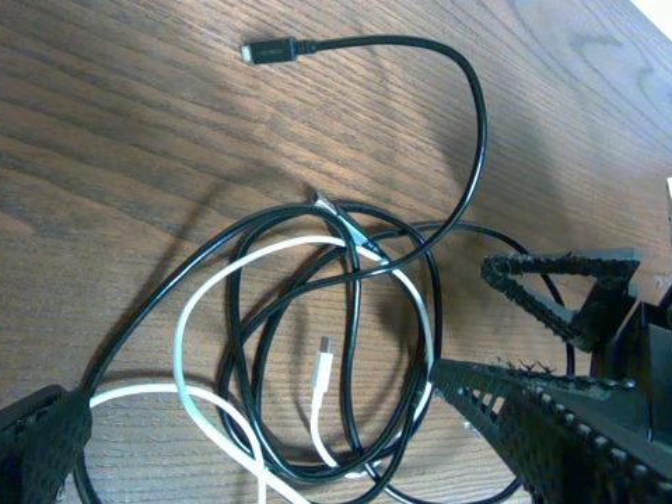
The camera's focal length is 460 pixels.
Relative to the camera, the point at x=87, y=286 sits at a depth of 17 centimeters.
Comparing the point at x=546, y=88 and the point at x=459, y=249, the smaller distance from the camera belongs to the point at x=459, y=249.
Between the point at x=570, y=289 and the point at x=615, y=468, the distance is 35 centimeters.
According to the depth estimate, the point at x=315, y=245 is 24 centimeters from the camera.
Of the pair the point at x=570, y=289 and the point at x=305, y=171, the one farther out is the point at x=570, y=289.
